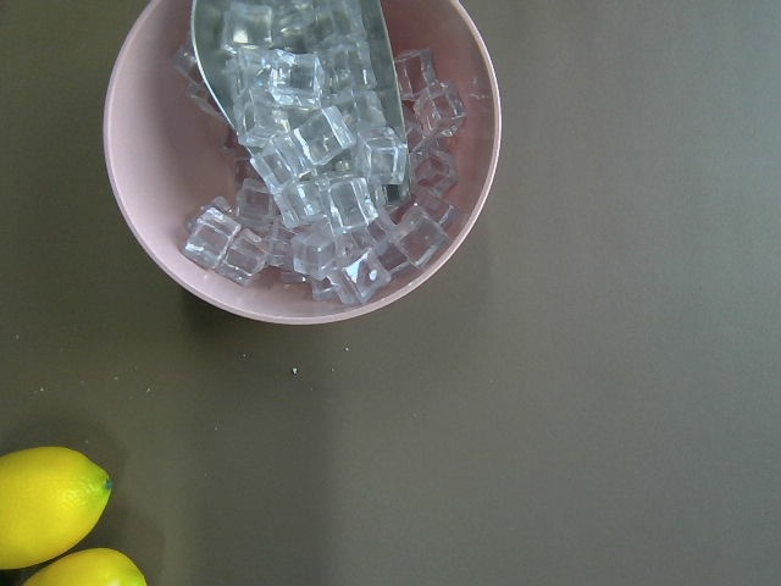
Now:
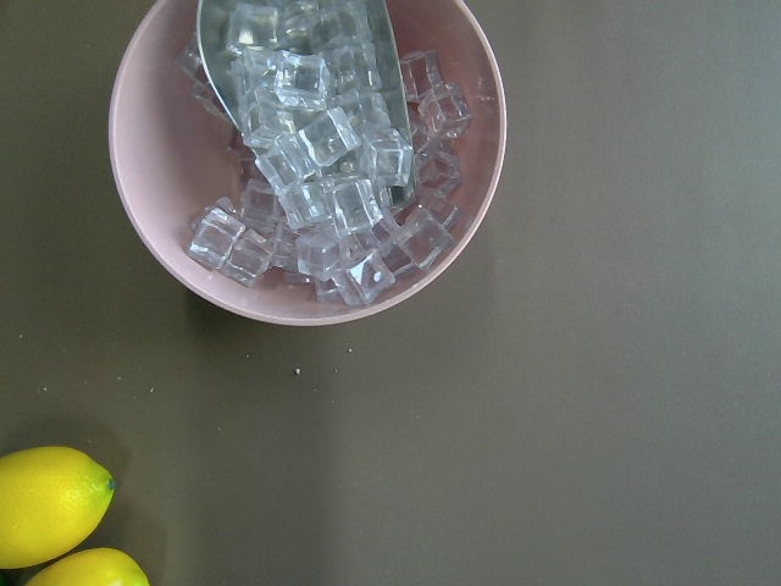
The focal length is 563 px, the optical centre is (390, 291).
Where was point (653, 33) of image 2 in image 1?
[648, 31]
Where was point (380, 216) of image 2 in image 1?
[375, 215]
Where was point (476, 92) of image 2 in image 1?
[471, 90]
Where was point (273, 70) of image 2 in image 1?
[268, 69]
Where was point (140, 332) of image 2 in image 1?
[137, 332]
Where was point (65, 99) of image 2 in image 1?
[60, 99]
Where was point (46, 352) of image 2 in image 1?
[43, 352]
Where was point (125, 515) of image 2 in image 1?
[122, 515]
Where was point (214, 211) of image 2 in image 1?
[209, 211]
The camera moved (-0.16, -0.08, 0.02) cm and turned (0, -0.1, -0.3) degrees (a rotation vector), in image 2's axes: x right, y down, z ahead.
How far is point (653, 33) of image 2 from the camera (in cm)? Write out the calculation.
Same point in image 1: (648, 31)
Lens distortion: small
Corrected for the turn = (648, 31) rotated by (0, 0.1, 0.3) degrees = (651, 32)
Parallax in x = 651 - 653 = -2 px, too small to triangulate
Depth by eye ≈ 37.5 cm
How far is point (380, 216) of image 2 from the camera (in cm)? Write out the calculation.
Same point in image 1: (375, 215)
Lens distortion: small
Corrected for the turn = (375, 215) rotated by (0, 0.1, 0.3) degrees = (376, 215)
Parallax in x = 376 - 380 = -4 px, too small to triangulate
Depth by eye ≈ 29.5 cm
